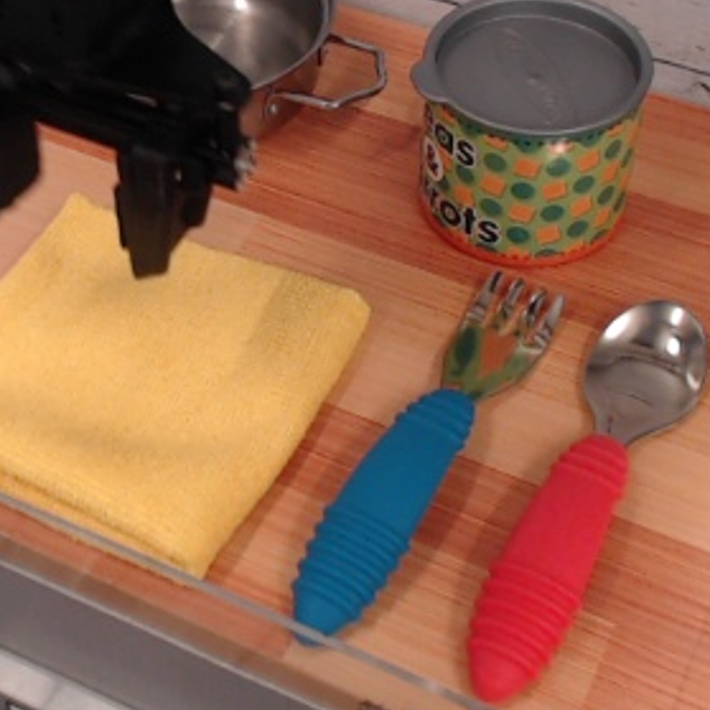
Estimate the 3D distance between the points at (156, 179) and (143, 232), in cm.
2.3
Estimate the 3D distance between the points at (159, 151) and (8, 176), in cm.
7.2
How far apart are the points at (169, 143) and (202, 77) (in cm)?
1.8
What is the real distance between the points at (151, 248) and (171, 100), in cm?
4.2
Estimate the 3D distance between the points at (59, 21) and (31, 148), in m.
0.079
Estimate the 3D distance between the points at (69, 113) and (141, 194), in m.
0.029
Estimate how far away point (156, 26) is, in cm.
37.5
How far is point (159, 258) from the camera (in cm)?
39.6
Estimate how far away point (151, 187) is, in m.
0.376
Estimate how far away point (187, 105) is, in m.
0.371
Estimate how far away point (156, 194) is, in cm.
37.7
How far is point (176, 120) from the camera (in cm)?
36.8
